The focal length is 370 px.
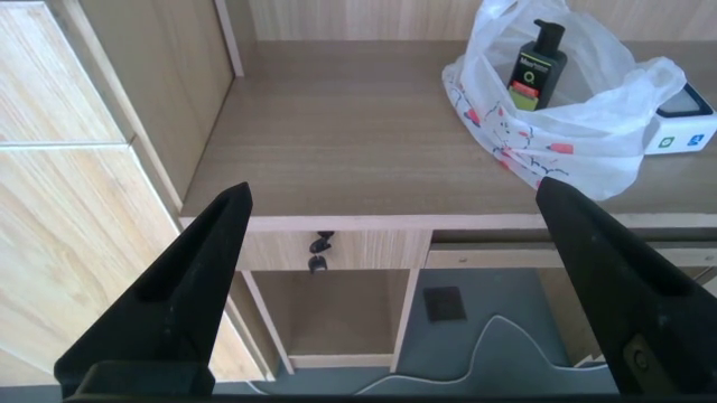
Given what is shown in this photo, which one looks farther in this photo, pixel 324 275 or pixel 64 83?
pixel 324 275

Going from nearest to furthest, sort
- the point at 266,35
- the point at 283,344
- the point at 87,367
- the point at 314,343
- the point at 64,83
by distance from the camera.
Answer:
1. the point at 87,367
2. the point at 64,83
3. the point at 266,35
4. the point at 283,344
5. the point at 314,343

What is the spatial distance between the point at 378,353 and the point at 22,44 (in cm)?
86.9

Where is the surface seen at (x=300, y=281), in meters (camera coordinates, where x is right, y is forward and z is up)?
(-0.161, 1.040, -0.180)

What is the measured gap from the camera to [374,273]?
1055 mm

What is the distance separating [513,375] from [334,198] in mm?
857

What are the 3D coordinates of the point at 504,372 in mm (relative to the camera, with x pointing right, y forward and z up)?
(411, 1024, -429)

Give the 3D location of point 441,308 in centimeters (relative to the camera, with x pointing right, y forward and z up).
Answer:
(25.9, 113.0, -27.8)

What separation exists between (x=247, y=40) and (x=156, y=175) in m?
0.370

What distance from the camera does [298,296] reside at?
39.74 inches

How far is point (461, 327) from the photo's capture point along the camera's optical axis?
1.095m

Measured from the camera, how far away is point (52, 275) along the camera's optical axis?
21.00 inches

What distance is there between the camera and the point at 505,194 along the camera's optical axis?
0.477m

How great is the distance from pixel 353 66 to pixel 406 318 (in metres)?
0.501

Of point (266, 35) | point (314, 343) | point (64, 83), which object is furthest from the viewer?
point (314, 343)

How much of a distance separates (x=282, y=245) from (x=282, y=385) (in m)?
0.646

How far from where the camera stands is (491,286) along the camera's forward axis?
1170 mm

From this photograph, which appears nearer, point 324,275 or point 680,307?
point 680,307

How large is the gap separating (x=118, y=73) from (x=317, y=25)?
0.475 meters

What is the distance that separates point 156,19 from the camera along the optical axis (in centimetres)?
38.6

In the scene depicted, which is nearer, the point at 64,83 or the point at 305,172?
the point at 64,83

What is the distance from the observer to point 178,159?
1.472 feet

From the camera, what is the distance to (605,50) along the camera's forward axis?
0.503 m
